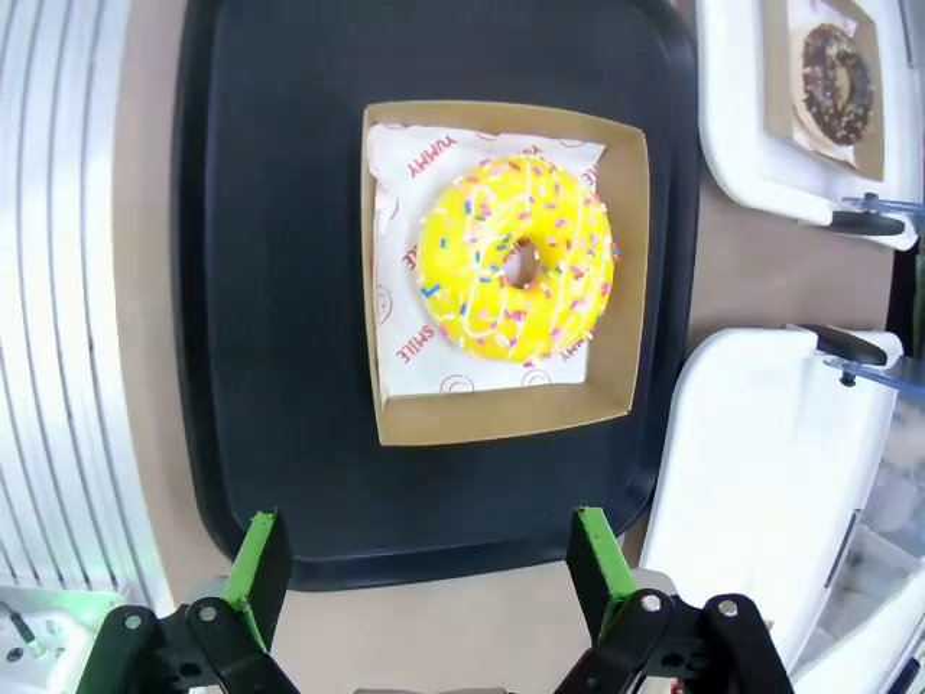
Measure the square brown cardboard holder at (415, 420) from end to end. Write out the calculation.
Real span ≈ 15.0 cm
Opposite edges: (504, 104), (504, 437)
Span in the image = 437 − 104 = 333 px
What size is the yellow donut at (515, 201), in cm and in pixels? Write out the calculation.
Real span ≈ 8.9 cm
Opposite edges: (518, 156), (518, 362)
Span in the image = 362 − 156 = 206 px
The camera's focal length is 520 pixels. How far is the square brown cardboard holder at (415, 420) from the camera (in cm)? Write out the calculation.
Depth = focal length × real span / span in the image = 520 × 15.0 / 333 = 23.4 cm
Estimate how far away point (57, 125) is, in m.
0.263
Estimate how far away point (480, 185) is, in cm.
20.3
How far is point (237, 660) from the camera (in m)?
0.079
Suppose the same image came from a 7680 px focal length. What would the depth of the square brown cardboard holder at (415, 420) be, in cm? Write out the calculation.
Depth = focal length × real span / span in the image = 7680 × 15.0 / 333 = 345.9 cm
